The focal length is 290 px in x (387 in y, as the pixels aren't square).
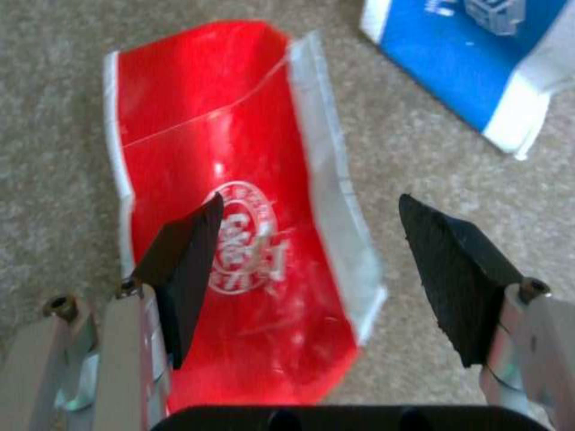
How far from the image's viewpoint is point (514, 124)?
0.181 m

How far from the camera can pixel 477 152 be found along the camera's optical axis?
18.5cm

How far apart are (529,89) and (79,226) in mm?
265

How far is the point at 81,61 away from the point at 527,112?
269 millimetres

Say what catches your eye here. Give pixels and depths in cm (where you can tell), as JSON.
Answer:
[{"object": "flattened red cup", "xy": [240, 227]}, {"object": "carton", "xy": [473, 72], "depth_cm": 17.9}, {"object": "carpet", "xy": [54, 149], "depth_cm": 15.6}]

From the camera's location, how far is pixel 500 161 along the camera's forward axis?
18.6cm

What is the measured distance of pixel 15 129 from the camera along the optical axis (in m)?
0.155

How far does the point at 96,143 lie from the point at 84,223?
1.35 inches

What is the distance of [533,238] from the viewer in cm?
17.9

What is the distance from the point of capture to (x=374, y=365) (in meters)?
0.156

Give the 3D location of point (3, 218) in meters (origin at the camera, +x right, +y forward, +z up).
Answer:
(-0.146, 0.147, -0.001)

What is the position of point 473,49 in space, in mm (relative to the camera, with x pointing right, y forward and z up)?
(114, 178, 78)

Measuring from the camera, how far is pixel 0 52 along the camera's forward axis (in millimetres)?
161

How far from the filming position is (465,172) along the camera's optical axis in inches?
7.15

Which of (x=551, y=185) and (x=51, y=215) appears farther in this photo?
(x=551, y=185)

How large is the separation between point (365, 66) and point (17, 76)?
203 mm
